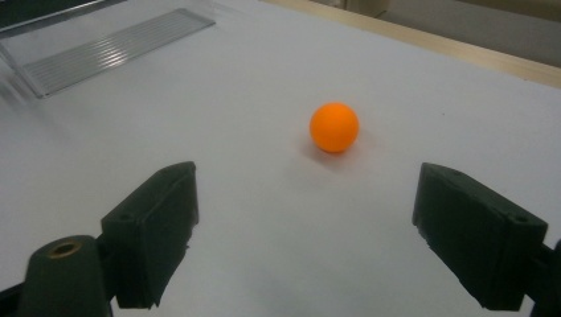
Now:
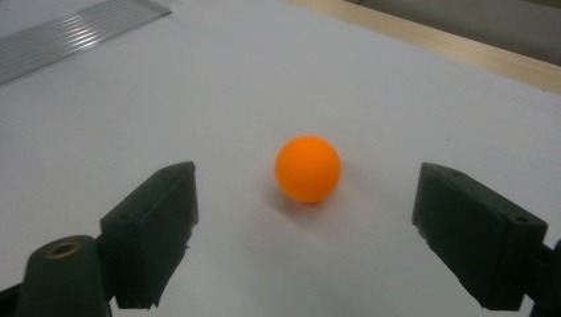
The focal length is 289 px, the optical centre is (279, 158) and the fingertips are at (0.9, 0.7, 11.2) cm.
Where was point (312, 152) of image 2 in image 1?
[338, 113]
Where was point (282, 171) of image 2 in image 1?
[315, 126]
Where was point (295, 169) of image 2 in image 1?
[325, 126]
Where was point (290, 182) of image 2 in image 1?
[320, 135]
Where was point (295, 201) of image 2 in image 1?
[324, 150]
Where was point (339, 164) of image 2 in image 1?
[358, 125]
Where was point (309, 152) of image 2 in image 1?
[335, 113]
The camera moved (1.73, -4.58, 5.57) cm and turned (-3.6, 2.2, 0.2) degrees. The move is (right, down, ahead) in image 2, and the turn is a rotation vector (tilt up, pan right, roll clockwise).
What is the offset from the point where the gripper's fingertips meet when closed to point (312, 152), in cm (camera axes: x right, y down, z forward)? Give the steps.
Same point in image 1: (338, 113)
Lens distortion: small
With the camera's turn undone = (338, 113) rotated by (3.6, -2.2, -0.2) degrees = (327, 94)
Parallax in y = 94 - 152 = -58 px
Pixels from centre = 94 - 158 = -64 px
Depth = (focal length × move down - pixels from centre × move ahead) / parallax = (289 × (-4.58) - (-64) × 5.57) / (-58) = (-1323.62 - (-356.48)) / (-58) = -967.14 / (-58) = 16.7 cm
Right of the camera = (x - centre x) × depth / focal length = (312 - 279) × 16.7 / 289 = 1.9 cm
Down from the camera = (y - centre y) × depth / focal length = (152 - 158) × 16.7 / 289 = -0.3 cm
From the fingertips = (right, down, depth) - fingertips = (1.9, -0.3, 16.7) - (0.9, 0.7, 11.2) = (1.0, -1.0, 5.5) cm
Is that point where the fingertips would close? no
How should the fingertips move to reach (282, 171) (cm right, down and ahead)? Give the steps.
Same point in image 1: (315, 126)
Lens distortion: small
With the camera's turn undone = (315, 126) rotated by (3.6, -2.2, -0.2) degrees = (304, 108)
Parallax in y = 108 - 171 = -63 px
Pixels from centre = 108 - 158 = -50 px
Depth = (focal length × move down - pixels from centre × move ahead) / parallax = (289 × (-4.58) - (-50) × 5.57) / (-63) = (-1323.62 - (-278.5)) / (-63) = -1045.12 / (-63) = 16.6 cm
Right of the camera = (x - centre x) × depth / focal length = (282 - 279) × 16.6 / 289 = 0.2 cm
Down from the camera = (y - centre y) × depth / focal length = (171 - 158) × 16.6 / 289 = 0.7 cm
From the fingertips = (right, down, depth) - fingertips = (0.2, 0.7, 16.6) - (0.9, 0.7, 11.2) = (-0.7, 0.0, 5.4) cm
Is that point where the fingertips would close? no
